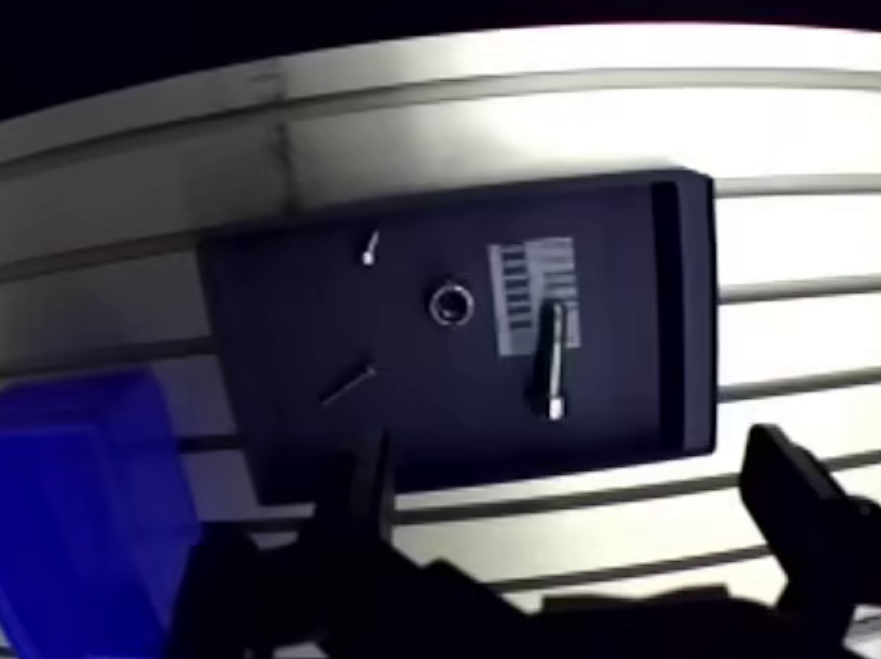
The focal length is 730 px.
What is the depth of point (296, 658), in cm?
39.8
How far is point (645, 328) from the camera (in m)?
0.32
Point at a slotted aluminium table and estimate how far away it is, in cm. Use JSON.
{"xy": [817, 247], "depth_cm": 30.8}
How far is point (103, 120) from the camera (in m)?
0.29
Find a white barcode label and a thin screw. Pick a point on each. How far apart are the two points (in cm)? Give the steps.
White barcode label: pixel (529, 286), depth ≈ 30.9 cm
Thin screw: pixel (351, 383), depth ≈ 32.1 cm
Difference in the image plane ≈ 8.8 cm
Depth difference = 32.1 − 30.9 = 1.2 cm
Distance = √(difference in the image plane² + depth difference²) = √(8.8² + 1.2²) = 8.9 cm
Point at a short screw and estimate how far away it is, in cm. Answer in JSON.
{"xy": [372, 243], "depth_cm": 29.8}
